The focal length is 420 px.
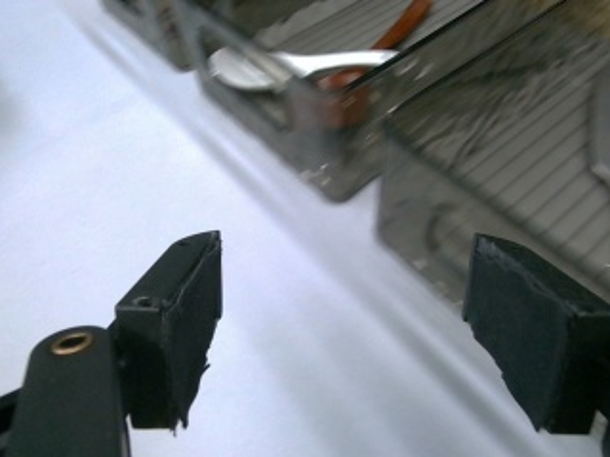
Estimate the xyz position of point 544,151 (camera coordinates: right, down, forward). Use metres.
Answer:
(0.138, -0.045, 0.238)

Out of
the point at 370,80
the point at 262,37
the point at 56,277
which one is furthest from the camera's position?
the point at 262,37

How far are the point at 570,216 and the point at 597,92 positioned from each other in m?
0.103

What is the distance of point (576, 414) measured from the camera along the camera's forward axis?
0.070 m

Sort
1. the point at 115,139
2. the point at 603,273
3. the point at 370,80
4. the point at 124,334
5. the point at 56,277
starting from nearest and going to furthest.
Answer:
the point at 124,334 → the point at 370,80 → the point at 603,273 → the point at 56,277 → the point at 115,139

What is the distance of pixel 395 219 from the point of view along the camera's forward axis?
7.38 inches

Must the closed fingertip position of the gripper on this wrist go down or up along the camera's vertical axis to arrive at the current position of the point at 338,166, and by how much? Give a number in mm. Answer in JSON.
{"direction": "up", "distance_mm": 38}

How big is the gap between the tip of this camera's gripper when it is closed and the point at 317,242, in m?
0.105

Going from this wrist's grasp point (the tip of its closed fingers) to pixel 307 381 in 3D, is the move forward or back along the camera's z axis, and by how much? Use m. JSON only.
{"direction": "forward", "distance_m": 0.066}

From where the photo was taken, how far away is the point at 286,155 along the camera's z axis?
0.782 feet

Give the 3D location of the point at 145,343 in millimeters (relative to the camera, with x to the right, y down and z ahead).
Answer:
(-26, 19, 66)

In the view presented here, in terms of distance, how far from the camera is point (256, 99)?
0.281 meters

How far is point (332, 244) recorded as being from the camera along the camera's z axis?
0.708ft

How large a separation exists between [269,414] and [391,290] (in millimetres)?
78

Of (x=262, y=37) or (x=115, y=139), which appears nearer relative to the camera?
(x=115, y=139)

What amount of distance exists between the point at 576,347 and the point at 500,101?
0.625ft

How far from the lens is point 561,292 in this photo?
71mm

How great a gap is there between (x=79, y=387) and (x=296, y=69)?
6.09 inches

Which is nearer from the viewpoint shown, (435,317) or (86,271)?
(435,317)

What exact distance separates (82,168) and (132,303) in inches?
9.32

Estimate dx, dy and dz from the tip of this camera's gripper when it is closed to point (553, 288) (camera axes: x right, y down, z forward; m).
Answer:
(0.035, 0.004, -0.040)

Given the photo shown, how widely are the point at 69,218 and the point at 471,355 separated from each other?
230mm

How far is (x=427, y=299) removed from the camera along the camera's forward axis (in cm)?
19.4

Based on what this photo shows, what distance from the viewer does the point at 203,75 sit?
274 mm

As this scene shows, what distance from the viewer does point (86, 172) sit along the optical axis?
0.866 ft

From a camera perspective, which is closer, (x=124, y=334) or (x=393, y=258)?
(x=124, y=334)

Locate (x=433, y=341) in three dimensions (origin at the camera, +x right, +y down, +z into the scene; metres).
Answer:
(0.057, 0.050, 0.183)
